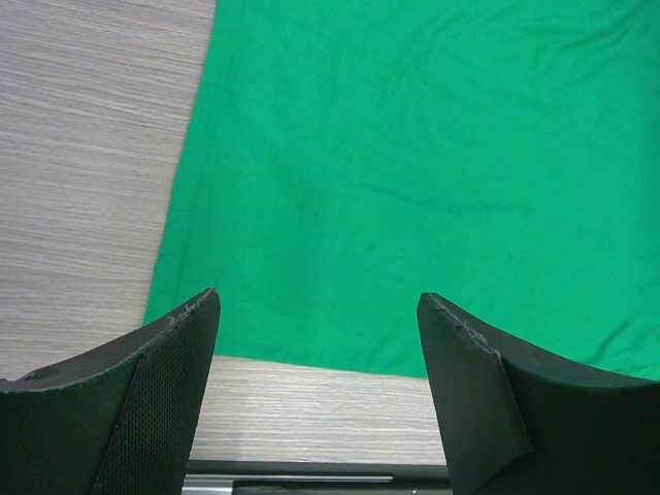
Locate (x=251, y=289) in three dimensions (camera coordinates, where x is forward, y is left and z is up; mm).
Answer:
(326, 64, -32)

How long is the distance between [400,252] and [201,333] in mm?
247

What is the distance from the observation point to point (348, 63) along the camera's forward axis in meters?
0.348

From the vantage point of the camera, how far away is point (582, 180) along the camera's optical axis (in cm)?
38.7

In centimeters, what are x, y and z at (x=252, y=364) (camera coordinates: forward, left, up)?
(32.5, 6.3, -9.2)

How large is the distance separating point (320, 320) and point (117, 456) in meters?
0.264

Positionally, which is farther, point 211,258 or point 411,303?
point 411,303

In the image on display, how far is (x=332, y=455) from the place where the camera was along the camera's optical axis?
33.4 centimetres

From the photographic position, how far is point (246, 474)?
12.65 inches

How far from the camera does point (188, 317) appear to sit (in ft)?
0.376

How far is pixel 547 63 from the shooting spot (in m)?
0.385

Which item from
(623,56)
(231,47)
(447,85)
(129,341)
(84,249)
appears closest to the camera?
(129,341)

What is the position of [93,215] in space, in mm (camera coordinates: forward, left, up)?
(306, 181, 26)

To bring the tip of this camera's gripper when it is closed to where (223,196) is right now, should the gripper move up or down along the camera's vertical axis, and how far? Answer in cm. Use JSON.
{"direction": "up", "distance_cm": 6.1}

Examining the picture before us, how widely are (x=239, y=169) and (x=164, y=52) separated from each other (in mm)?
110

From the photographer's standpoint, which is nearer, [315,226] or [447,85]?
[315,226]

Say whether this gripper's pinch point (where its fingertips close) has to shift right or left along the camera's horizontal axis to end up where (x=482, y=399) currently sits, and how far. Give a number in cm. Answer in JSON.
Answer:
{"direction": "right", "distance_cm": 3.8}

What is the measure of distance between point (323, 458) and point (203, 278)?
0.177 m

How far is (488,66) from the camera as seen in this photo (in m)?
0.373

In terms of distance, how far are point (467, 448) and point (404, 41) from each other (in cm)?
35.0

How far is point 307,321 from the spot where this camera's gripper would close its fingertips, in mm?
189

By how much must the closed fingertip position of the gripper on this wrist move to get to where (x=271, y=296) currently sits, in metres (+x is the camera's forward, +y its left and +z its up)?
(0.180, 0.045, -0.020)

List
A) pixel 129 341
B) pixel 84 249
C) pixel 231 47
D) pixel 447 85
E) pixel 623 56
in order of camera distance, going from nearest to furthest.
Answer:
pixel 129 341
pixel 84 249
pixel 231 47
pixel 447 85
pixel 623 56

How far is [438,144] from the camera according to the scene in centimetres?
36.1

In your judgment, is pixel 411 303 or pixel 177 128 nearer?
pixel 177 128

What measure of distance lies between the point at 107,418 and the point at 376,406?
11.84 inches

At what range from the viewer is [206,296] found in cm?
13.6
